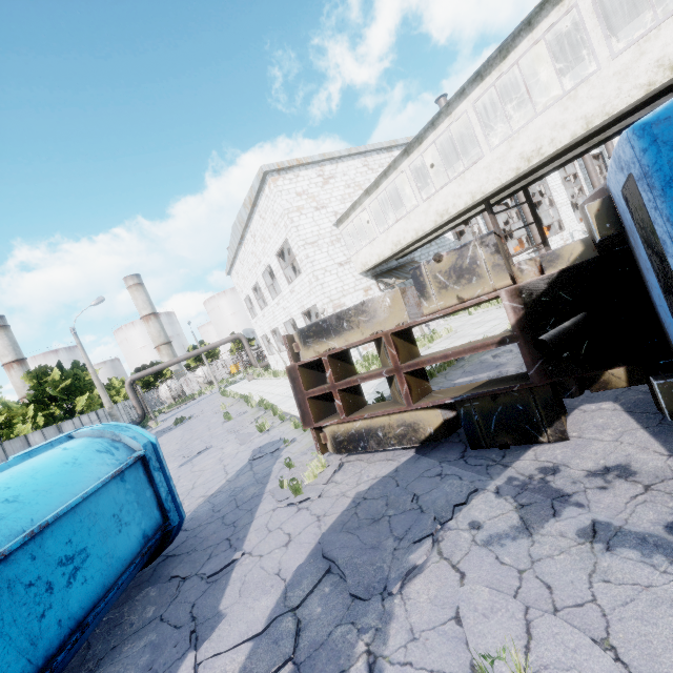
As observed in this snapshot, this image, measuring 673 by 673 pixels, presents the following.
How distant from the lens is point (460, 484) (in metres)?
4.60

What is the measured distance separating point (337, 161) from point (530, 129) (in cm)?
1228

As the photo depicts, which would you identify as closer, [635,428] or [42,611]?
[42,611]

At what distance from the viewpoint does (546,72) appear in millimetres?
11062

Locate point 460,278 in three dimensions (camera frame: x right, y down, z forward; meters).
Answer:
(1.91, -0.90, 5.20)

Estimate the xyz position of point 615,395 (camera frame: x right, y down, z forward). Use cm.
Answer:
(432, 92, 521)

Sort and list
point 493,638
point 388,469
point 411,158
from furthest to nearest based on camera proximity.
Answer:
point 411,158 → point 388,469 → point 493,638

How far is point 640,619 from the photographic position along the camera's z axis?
2.41 m

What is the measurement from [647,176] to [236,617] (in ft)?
19.2

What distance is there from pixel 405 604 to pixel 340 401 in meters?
3.61

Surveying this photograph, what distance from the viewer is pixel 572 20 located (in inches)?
374

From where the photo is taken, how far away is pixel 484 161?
1035 centimetres

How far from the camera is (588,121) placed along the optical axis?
25.9 ft

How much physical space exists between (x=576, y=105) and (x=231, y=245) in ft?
81.3

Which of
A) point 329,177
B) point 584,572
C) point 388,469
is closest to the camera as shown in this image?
point 584,572

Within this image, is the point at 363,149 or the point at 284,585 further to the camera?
the point at 363,149

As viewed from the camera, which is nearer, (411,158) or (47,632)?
(47,632)

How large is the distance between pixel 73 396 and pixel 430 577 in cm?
4674

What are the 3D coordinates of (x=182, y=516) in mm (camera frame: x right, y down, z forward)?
(-2897, 3391, 6328)

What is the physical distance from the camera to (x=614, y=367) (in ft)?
13.7

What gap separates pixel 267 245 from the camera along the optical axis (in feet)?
71.3

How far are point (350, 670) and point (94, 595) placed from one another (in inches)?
139

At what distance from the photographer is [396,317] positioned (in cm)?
609
